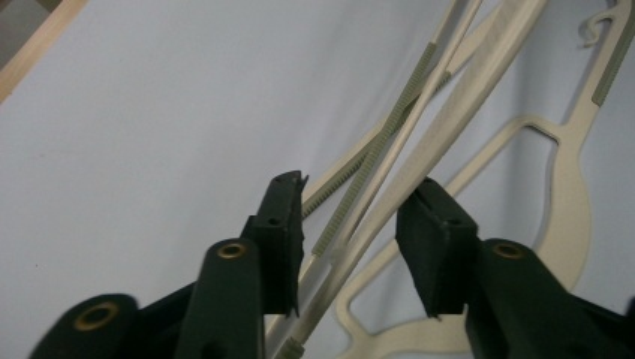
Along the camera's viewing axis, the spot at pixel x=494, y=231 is 16.1 cm out.
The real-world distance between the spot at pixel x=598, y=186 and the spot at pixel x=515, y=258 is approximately 13.1 cm.
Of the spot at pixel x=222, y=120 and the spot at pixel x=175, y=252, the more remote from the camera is the spot at pixel x=222, y=120.
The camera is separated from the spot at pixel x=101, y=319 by 5.6 cm.
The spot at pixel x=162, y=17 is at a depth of 31.1 cm.
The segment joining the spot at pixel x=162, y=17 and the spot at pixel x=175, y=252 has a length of 23.9 cm.
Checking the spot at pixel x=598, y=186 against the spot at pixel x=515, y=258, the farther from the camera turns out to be the spot at pixel x=598, y=186.
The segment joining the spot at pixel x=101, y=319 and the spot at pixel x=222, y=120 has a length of 19.5 cm.
